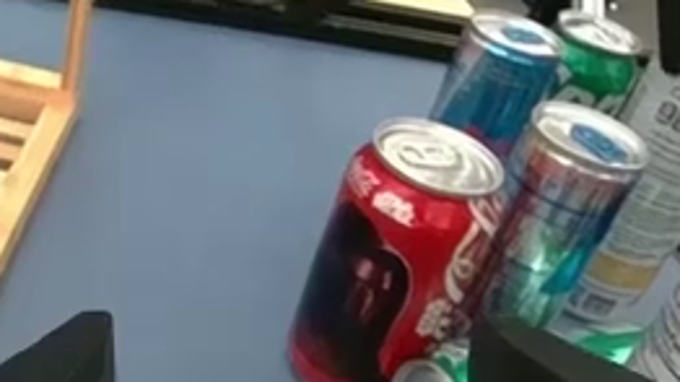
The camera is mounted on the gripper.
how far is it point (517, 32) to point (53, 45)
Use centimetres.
Looks like 32.3 cm.

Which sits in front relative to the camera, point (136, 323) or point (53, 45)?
It looks like point (136, 323) is nearer.

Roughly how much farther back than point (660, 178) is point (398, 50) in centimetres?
Around 30.4 cm deeper.

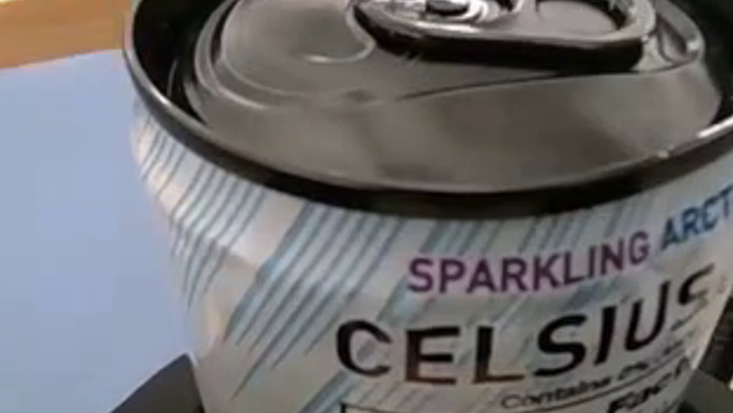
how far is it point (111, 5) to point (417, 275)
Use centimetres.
Looks like 5.9 cm.

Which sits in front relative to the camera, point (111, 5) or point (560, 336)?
It looks like point (560, 336) is nearer.

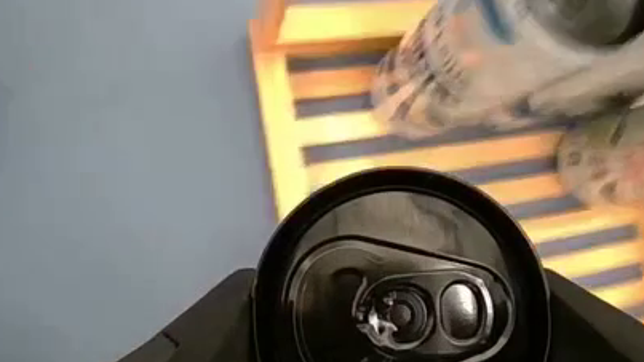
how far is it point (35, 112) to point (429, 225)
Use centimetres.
Looks like 25.0 cm.

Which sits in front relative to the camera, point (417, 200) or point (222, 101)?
It looks like point (417, 200) is nearer.

